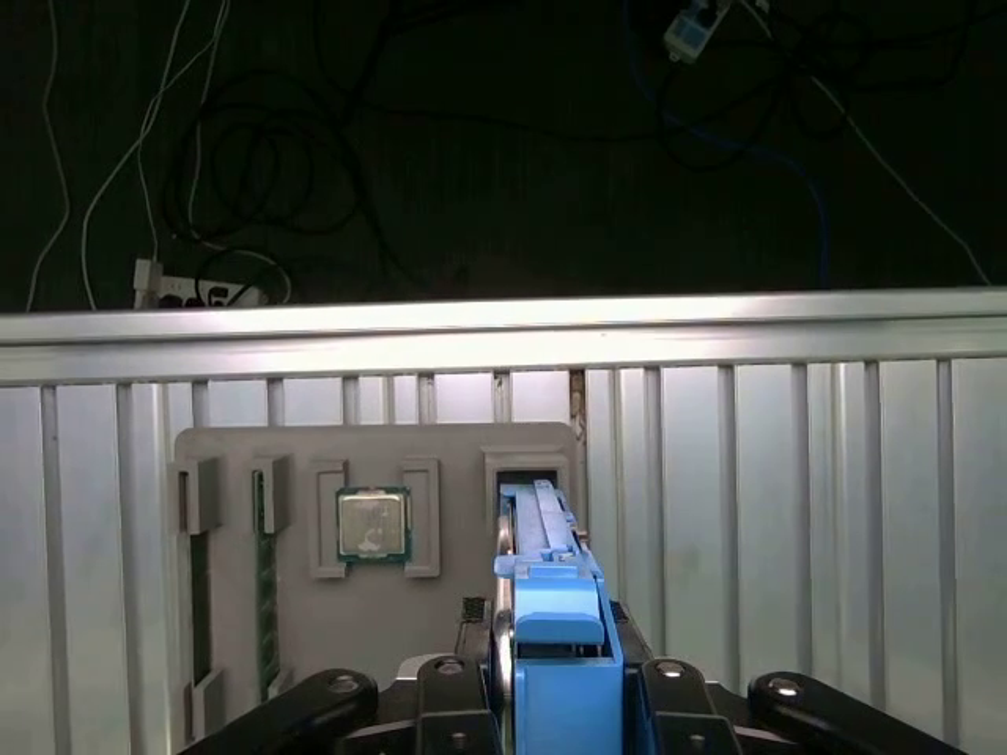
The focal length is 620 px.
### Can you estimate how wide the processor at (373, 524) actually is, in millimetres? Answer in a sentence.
The real width of the processor at (373, 524) is roughly 36 millimetres.

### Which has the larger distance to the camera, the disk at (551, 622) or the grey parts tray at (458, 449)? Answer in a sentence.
Comparing the disk at (551, 622) with the grey parts tray at (458, 449), the object at greater depth is the grey parts tray.

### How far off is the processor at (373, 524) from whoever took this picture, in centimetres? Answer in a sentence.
Relative to the camera, the processor at (373, 524) sits at a depth of 30.8 centimetres.

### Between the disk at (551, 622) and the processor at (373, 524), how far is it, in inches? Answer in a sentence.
Between the processor at (373, 524) and the disk at (551, 622), the distance is 7.9 inches.

